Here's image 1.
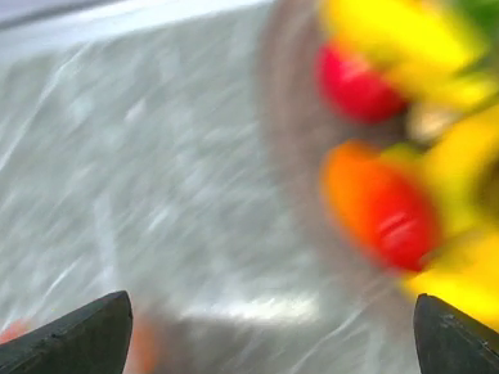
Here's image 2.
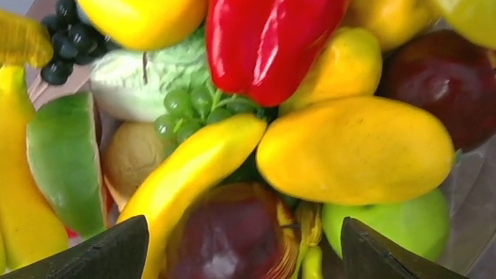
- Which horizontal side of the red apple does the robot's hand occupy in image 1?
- Left
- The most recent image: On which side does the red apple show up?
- Right
